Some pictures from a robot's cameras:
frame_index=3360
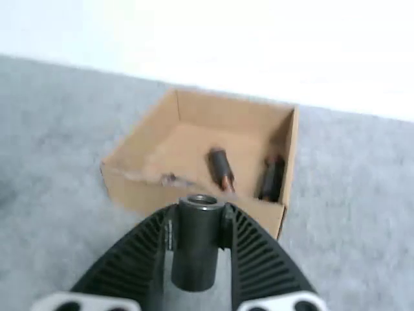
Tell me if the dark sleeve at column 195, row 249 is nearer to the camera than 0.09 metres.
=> No
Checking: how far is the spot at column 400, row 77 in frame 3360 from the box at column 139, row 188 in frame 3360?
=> Going straight from the spot at column 400, row 77 in frame 3360 to the box at column 139, row 188 in frame 3360 covers 0.358 metres.
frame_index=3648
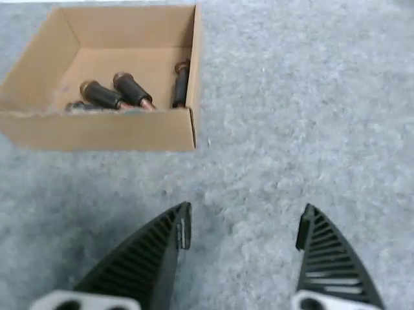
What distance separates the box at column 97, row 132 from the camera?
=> From the viewpoint of this photo, the box at column 97, row 132 is 0.220 metres away.
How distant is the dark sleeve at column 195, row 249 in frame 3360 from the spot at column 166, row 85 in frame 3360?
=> Measured in 3D, the distance from the spot at column 166, row 85 in frame 3360 to the dark sleeve at column 195, row 249 in frame 3360 is 0.395 metres.
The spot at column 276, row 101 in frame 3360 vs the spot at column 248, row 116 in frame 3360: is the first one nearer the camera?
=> No
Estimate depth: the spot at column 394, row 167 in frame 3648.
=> Measured from the camera, the spot at column 394, row 167 in frame 3648 is 0.222 metres away.
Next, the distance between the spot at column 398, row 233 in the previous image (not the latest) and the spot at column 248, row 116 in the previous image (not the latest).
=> The 3D distance between the spot at column 398, row 233 in the previous image (not the latest) and the spot at column 248, row 116 in the previous image (not the latest) comes to 0.188 metres.
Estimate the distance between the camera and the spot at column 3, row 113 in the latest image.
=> The distance between the lens and the spot at column 3, row 113 in the latest image is 0.205 metres.
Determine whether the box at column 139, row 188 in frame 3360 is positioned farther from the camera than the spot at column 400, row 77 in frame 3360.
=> No
